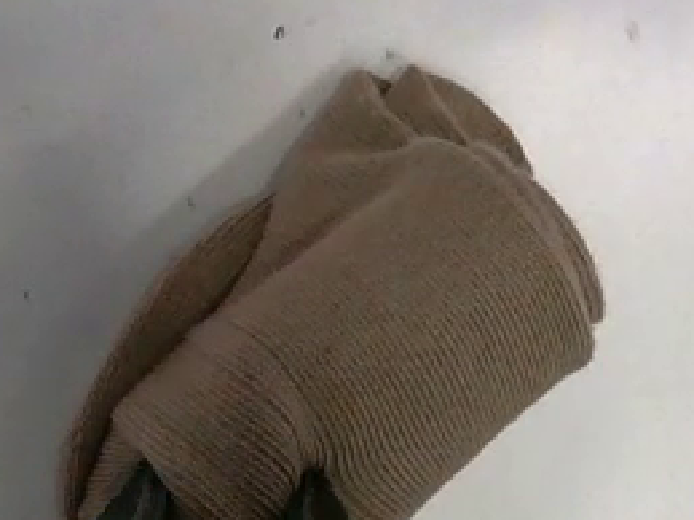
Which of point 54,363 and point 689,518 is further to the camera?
point 689,518

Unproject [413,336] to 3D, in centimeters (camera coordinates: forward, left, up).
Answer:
(14.1, -0.9, -1.0)

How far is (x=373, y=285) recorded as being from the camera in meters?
0.14

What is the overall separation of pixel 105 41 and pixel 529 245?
0.07 meters

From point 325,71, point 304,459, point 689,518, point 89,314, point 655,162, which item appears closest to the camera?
point 304,459

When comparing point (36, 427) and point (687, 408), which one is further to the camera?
point (687, 408)

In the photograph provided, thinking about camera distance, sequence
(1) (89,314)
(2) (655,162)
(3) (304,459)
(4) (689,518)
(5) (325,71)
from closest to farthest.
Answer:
1. (3) (304,459)
2. (1) (89,314)
3. (5) (325,71)
4. (2) (655,162)
5. (4) (689,518)

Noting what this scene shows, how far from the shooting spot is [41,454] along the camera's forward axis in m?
0.15

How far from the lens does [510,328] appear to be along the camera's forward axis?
0.15m

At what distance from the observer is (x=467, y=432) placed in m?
0.15

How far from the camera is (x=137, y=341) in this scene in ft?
0.50

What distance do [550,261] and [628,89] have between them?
0.09 meters

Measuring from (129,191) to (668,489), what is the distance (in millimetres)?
151

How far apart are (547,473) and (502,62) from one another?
0.277 feet

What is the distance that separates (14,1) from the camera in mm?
146

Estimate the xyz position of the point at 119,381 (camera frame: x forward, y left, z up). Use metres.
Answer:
(0.150, 0.033, -0.018)

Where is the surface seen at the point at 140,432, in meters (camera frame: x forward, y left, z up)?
(0.135, 0.027, -0.023)

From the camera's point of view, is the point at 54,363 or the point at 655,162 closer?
the point at 54,363

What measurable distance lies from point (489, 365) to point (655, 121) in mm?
102

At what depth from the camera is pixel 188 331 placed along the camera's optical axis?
156 millimetres

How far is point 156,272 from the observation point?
16.3 centimetres

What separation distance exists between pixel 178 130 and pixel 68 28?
22mm

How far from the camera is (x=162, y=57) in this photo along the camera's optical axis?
160 millimetres
